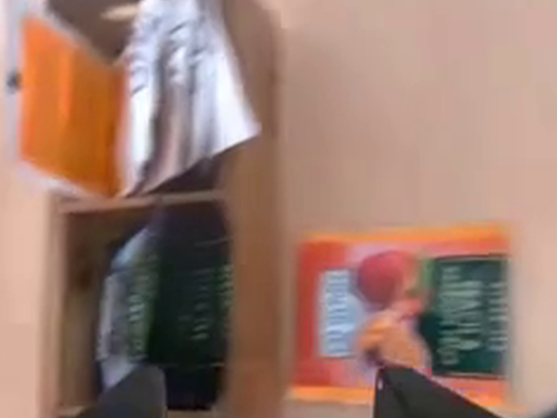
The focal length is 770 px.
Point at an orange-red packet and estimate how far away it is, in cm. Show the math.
Position in the image: (404, 294)
Endpoints: (296, 316), (508, 316)
Size in the image = 508 − 296 = 212 px
Real size ≈ 7.6 cm
Distance from the camera = focal length × real size ÷ size in the image = 770 × 7.6 ÷ 212 = 27.6 cm
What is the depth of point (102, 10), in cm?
29.1
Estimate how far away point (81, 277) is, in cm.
29.8
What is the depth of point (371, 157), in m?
0.295
